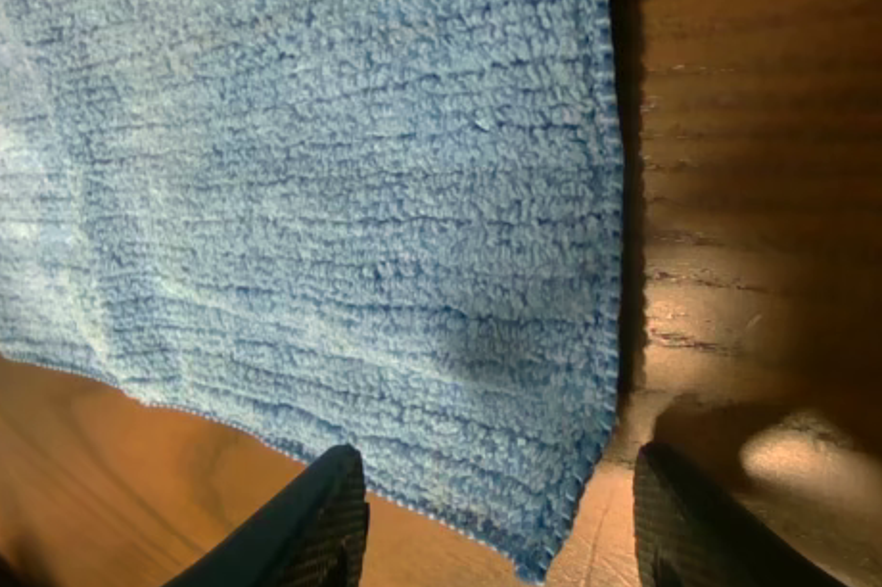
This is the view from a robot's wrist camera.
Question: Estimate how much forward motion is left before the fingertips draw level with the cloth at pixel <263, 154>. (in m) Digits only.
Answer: 0.048

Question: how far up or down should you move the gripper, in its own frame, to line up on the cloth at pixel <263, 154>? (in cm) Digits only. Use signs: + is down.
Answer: -4.0

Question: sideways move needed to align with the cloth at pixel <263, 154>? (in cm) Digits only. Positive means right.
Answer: -4.6

